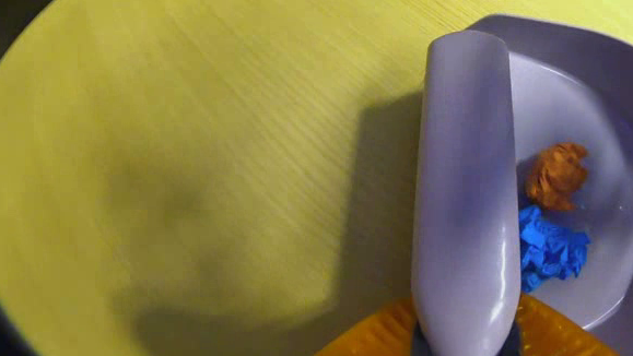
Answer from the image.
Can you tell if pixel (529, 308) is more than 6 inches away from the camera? nope
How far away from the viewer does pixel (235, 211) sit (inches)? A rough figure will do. 7
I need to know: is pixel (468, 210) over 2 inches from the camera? yep
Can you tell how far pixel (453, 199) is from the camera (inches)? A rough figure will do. 4
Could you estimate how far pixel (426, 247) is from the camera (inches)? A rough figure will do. 4
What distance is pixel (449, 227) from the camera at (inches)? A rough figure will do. 4
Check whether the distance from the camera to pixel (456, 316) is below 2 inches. nope
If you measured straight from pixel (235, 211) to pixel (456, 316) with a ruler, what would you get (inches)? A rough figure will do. 5
